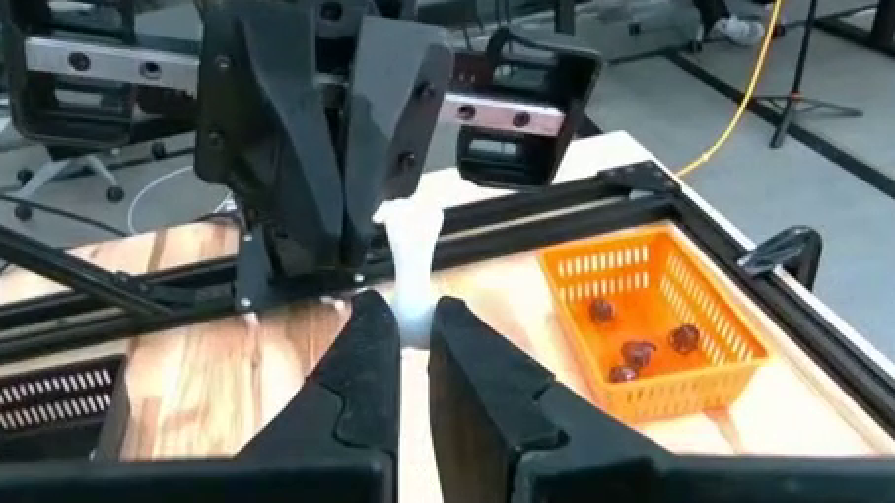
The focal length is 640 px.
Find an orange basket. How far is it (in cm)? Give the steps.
Position in the image: (629, 269)
Endpoints: (619, 234), (696, 411)
Apparent span = √((696 - 619)² + (411 - 234)²) = 193 px
Physical span ≈ 15.2 cm
Distance = focal length · physical span / apparent span = 640 · 15.2 / 193 = 50.4 cm
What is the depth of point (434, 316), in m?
0.097
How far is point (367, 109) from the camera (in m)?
0.174
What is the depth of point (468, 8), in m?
0.945
